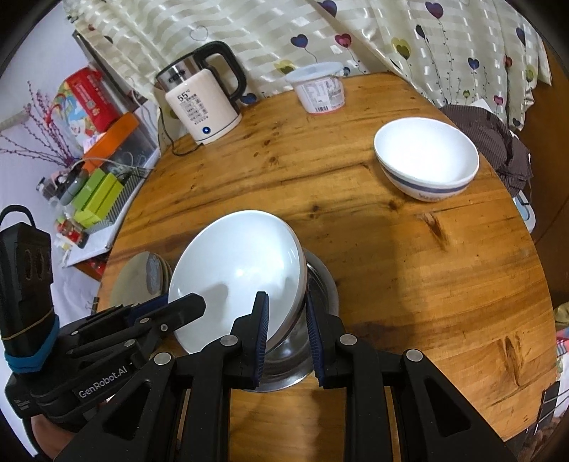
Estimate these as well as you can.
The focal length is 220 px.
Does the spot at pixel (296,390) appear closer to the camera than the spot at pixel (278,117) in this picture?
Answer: yes
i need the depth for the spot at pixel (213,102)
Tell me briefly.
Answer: The camera is 42.1 cm from the spot at pixel (213,102).
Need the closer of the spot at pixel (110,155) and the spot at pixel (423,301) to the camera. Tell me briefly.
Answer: That's the spot at pixel (423,301).
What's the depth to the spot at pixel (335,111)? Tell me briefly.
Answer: I'd estimate 36.3 cm.
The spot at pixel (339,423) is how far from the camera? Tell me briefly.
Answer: The spot at pixel (339,423) sits about 12.7 cm away.
